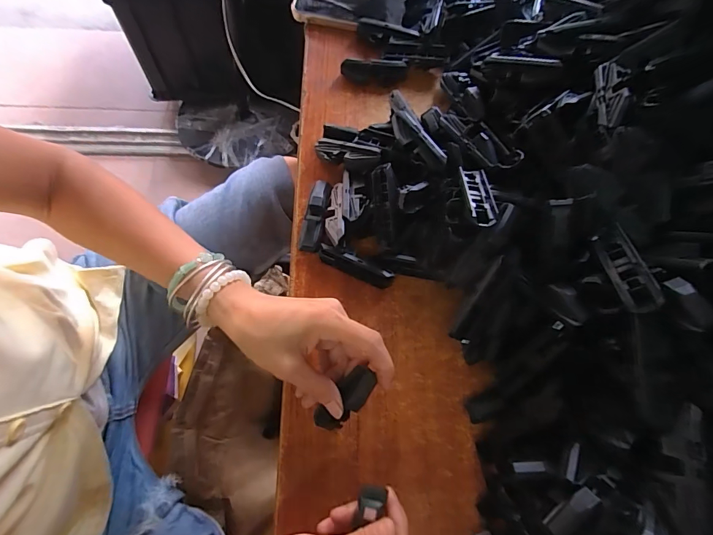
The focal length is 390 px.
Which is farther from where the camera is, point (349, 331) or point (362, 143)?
point (362, 143)

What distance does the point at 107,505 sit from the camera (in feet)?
1.19

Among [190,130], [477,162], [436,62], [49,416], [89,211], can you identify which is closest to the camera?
[49,416]

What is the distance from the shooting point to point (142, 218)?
311 millimetres

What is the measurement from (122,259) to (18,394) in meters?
0.12

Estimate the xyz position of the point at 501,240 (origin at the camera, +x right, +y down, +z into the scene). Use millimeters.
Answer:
(111, -21, 296)

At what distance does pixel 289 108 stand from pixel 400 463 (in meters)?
0.99

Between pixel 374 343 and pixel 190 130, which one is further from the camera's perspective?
pixel 190 130

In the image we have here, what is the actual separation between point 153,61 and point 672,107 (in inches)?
44.24

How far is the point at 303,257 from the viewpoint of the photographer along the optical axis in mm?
370

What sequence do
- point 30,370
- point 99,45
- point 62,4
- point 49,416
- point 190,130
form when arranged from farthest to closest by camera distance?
point 62,4
point 99,45
point 190,130
point 49,416
point 30,370

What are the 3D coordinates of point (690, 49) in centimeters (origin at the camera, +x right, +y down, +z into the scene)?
(25.1, -16.4, 29.2)

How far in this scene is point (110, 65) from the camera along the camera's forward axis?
1.22 metres

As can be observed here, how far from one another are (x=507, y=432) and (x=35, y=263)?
47.3cm

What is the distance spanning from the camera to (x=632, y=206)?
284 millimetres

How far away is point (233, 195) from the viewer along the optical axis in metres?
0.45

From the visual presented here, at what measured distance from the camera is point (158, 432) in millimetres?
577

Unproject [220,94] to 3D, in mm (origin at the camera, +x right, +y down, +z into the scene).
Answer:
(-378, -480, 1079)

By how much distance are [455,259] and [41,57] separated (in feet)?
5.12

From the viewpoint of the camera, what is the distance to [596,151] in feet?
1.02

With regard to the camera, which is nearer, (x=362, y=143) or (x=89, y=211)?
(x=89, y=211)

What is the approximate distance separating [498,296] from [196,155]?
94.5 cm

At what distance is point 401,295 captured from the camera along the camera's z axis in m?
0.36
